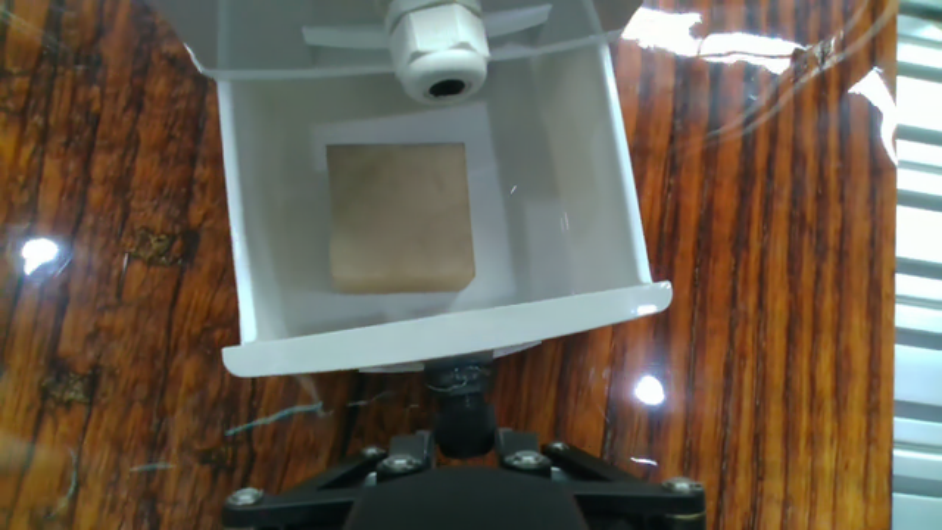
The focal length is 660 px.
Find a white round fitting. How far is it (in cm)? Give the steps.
Location: (440, 59)
Endpoints: (390, 53), (489, 53)
Size in the image = 489 - 390 = 99 px
Actual size ≈ 2.8 cm
Depth = focal length * actual size / size in the image = 660 * 2.8 / 99 = 18.7 cm
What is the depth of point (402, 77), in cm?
18.7
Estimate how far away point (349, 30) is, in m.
0.212
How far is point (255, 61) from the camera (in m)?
0.224
